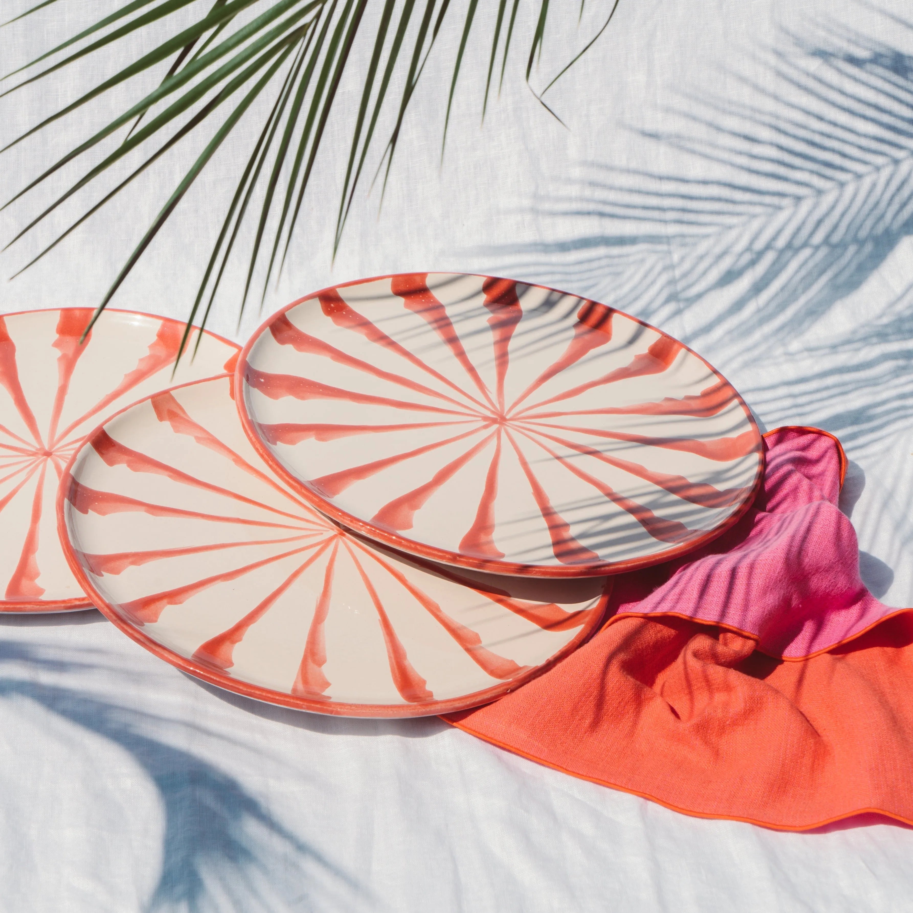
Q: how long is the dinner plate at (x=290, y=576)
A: That's around 24.8 centimetres.
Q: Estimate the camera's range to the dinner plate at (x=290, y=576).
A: Looks like 73.1 centimetres.
